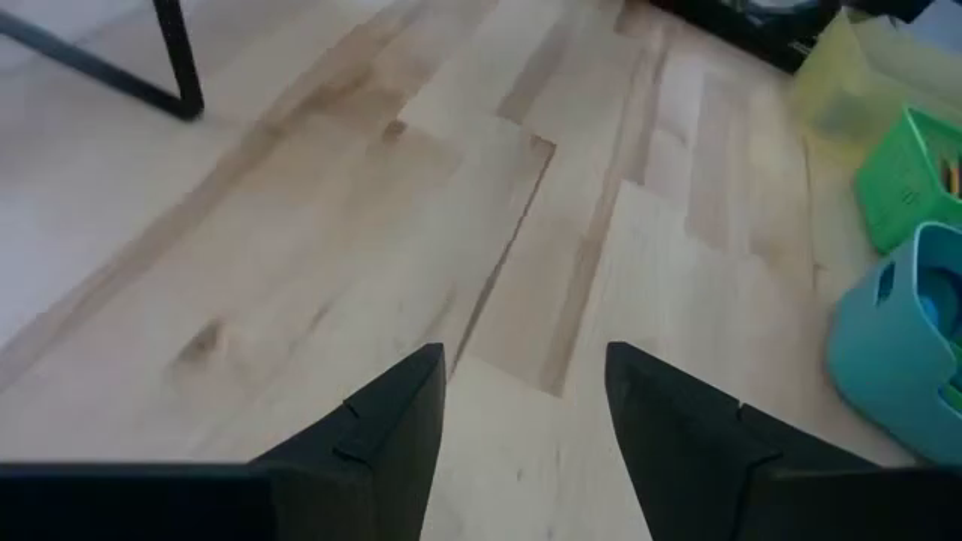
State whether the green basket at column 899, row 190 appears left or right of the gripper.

Right.

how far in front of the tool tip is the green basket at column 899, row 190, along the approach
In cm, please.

22.5 cm.

